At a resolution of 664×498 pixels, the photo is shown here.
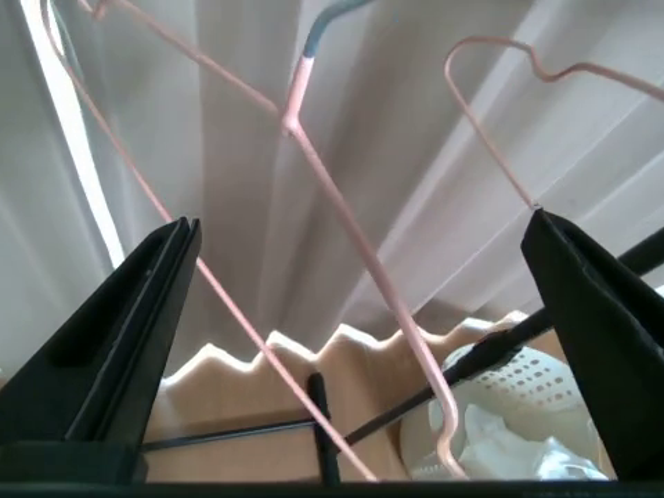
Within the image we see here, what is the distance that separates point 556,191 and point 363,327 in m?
0.700

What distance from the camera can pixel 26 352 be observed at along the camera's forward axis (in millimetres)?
874

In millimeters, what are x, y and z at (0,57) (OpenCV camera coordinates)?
(-281, -163, 381)

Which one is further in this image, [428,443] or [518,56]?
[428,443]

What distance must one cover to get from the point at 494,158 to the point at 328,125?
0.276 m

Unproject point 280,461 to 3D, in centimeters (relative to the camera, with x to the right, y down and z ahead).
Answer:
(-12.5, 52.1, 110.9)

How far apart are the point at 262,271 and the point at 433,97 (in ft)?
1.298

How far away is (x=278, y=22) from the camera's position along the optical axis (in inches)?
15.43

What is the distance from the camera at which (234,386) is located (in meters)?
1.182

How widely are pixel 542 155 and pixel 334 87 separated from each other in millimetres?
349

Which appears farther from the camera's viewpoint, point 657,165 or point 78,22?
point 657,165

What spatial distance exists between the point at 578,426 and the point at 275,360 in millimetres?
755

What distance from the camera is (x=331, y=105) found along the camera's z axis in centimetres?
52.2

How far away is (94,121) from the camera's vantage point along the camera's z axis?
45.2 centimetres

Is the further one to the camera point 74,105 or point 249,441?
point 249,441

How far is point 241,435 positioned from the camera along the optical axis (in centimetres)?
111.4

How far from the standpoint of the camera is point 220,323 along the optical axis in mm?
1052

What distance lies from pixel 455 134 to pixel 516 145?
15.1cm

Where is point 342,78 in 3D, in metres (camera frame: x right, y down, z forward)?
(0.012, -0.182, 0.480)

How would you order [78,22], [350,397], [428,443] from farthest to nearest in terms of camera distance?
[350,397] → [428,443] → [78,22]

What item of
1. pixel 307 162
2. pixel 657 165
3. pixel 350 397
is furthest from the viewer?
pixel 350 397

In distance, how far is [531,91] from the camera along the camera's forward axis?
1.882 feet

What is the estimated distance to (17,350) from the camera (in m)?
0.849
